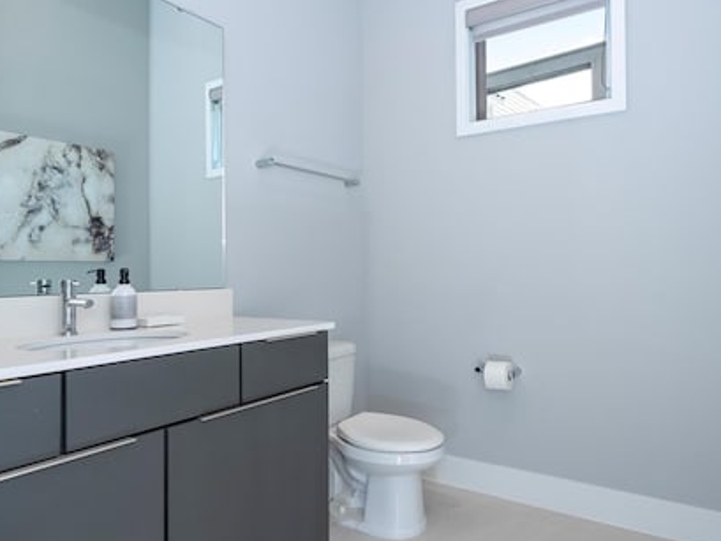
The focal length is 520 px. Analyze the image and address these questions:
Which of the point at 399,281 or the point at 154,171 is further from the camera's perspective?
the point at 399,281

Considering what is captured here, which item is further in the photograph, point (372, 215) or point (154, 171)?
point (372, 215)

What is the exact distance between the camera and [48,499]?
1.09 m

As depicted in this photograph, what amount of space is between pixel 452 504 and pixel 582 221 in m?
1.40

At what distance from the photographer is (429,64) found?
8.56 ft

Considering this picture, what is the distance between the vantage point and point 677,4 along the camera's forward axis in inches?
76.6

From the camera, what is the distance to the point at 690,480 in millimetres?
1939

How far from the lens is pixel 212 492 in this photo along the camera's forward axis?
4.59 feet

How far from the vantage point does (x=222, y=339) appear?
1.44 m

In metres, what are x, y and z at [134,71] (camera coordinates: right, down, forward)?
(-0.79, -0.71, 1.90)

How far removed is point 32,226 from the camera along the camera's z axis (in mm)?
1635

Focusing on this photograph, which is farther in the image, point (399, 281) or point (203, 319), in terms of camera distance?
point (399, 281)

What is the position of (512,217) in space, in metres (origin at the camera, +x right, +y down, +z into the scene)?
(0.71, -0.25, 2.37)

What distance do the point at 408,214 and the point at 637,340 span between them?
1239 millimetres

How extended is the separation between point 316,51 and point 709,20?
5.61 feet

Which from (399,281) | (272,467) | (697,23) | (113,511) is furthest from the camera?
(399,281)

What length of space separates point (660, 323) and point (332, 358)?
137 cm

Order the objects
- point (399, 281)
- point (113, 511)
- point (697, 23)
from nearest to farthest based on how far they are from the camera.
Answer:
1. point (113, 511)
2. point (697, 23)
3. point (399, 281)

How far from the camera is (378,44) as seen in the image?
2.80 meters

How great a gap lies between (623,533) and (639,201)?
135 centimetres

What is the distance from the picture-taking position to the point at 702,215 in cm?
191

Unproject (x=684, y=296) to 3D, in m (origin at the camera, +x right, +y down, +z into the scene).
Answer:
(1.28, 0.10, 1.95)

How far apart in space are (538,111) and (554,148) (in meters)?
0.19
